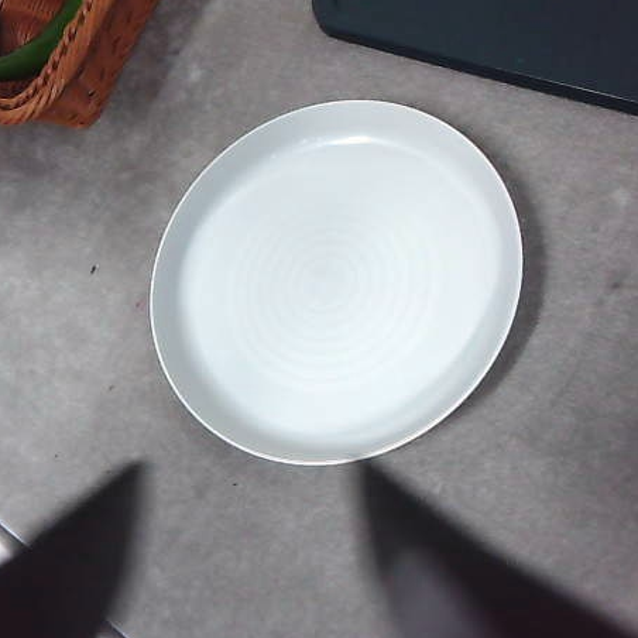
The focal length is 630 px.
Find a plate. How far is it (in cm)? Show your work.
Location: (338, 277)
Opposite edges: (198, 420), (474, 144)
Span in the image = sqrt((474 - 198)**2 + (420 - 144)**2) = 390 px
Real span ~ 18.4 cm
Depth = focal length * real span / span in the image = 630 * 18.4 / 390 = 29.7 cm
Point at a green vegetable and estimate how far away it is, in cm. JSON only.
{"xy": [27, 59], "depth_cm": 38.9}
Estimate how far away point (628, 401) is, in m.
0.258
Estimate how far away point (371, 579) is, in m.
0.279
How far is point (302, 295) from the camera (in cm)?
32.5
